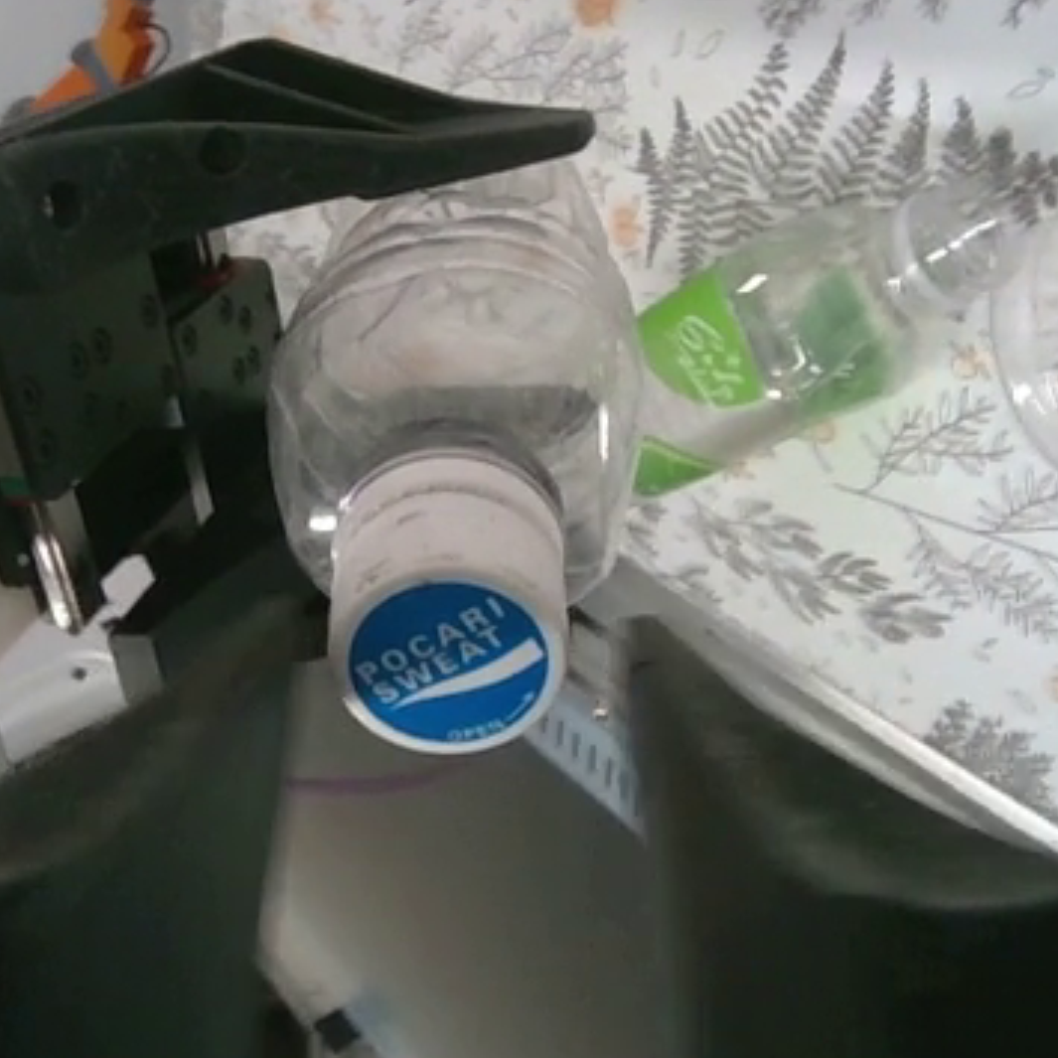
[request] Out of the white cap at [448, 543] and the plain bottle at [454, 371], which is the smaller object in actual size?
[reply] the white cap
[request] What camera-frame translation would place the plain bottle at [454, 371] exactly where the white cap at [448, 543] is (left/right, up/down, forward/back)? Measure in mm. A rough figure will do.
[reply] left: 0 mm, then down: 24 mm, then back: 33 mm
